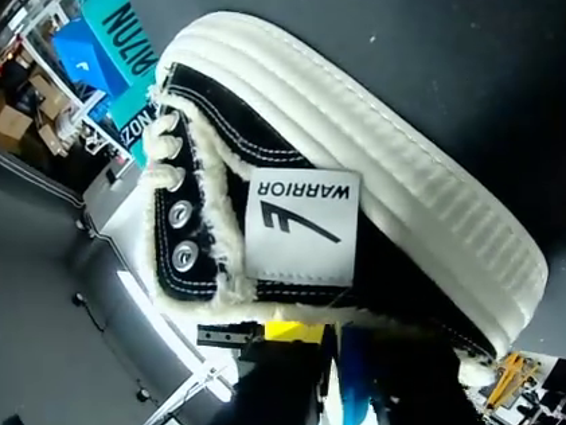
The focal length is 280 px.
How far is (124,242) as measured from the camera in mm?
3103

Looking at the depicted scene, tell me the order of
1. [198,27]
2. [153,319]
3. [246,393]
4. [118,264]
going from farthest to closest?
[118,264], [153,319], [198,27], [246,393]

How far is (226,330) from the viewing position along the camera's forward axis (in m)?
0.20

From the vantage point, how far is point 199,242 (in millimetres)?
102

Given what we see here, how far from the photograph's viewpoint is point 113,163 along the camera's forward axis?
307.7 cm

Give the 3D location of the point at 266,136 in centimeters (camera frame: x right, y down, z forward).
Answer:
(-0.7, -2.8, 10.4)

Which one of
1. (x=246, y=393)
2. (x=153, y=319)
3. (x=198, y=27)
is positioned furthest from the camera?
(x=153, y=319)

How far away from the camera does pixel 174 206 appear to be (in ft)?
0.38

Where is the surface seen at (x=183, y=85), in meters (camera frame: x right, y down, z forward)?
(-0.051, -0.060, 0.122)

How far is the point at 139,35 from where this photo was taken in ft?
1.95

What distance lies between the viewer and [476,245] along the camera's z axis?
0.07 metres

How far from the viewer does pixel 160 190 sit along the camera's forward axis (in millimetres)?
121

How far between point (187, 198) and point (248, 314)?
0.179 ft

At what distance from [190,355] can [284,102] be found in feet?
9.95

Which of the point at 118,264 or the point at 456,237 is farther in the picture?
the point at 118,264

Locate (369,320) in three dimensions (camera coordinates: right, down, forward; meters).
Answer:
(0.025, 0.034, 0.079)

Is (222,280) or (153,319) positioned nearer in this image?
(222,280)

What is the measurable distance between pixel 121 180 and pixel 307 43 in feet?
12.16

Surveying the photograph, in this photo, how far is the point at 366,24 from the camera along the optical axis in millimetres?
67

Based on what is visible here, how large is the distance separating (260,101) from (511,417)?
386.5 centimetres

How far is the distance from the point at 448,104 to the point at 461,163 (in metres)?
0.02

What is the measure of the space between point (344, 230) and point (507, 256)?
54mm

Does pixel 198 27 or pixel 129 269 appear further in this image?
pixel 129 269
